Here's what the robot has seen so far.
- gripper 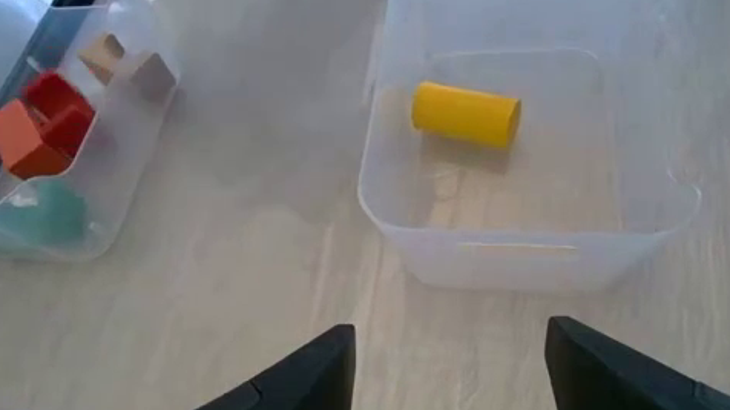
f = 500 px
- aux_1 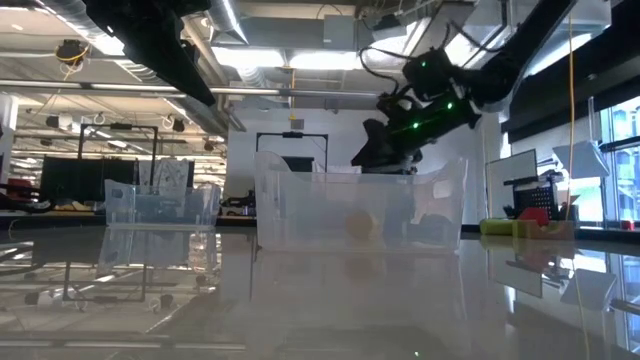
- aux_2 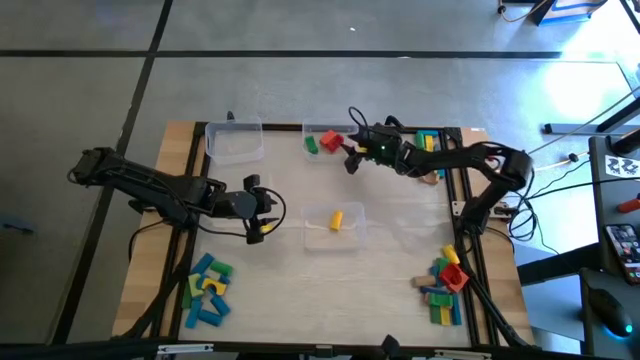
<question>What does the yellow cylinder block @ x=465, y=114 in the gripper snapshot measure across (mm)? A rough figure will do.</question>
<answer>29</answer>
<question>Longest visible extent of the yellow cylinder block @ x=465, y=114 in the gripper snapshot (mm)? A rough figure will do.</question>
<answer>63</answer>
